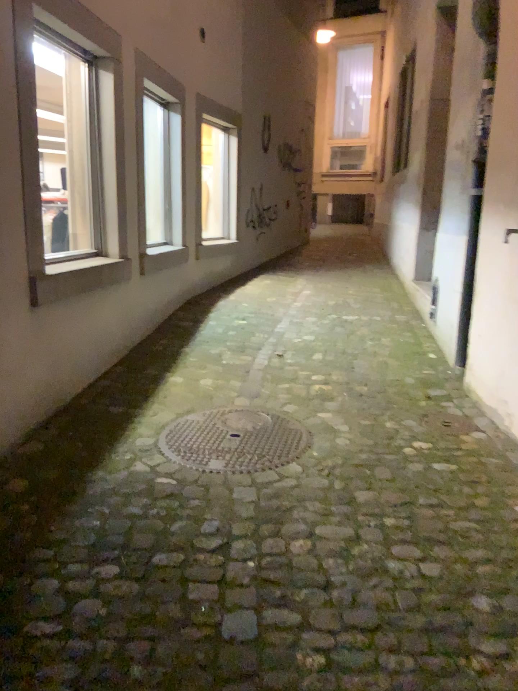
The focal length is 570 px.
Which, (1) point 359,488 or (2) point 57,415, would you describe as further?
(2) point 57,415

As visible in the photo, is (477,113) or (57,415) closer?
(57,415)

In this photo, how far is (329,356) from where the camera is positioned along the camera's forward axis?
377 centimetres

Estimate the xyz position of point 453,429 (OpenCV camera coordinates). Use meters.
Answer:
(0.93, 0.44, 2.74)

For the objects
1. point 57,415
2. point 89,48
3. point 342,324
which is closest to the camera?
point 57,415

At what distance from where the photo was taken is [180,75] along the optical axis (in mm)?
4547

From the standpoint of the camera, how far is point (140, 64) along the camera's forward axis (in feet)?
12.4

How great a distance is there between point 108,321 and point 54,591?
1.99 meters

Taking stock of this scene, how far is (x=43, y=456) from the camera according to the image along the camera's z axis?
2457mm

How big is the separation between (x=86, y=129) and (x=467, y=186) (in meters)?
2.30

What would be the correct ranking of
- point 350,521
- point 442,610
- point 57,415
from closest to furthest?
point 442,610 → point 350,521 → point 57,415

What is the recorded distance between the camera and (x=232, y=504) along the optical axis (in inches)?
82.9

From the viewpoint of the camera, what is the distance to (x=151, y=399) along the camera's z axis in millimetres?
3084

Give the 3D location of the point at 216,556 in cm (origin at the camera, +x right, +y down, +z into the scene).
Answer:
(-13, 69, 182)

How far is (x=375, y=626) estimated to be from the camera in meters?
1.55

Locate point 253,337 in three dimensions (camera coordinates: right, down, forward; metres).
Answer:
(-0.03, 0.00, 4.19)

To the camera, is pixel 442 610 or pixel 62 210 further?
pixel 62 210

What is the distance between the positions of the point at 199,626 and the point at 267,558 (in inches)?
12.8

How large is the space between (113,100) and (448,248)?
2.29 metres

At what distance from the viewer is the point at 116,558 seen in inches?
71.6

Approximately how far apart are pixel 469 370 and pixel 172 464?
175cm

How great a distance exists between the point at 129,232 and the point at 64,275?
0.88 metres

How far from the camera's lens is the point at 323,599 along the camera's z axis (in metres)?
1.64
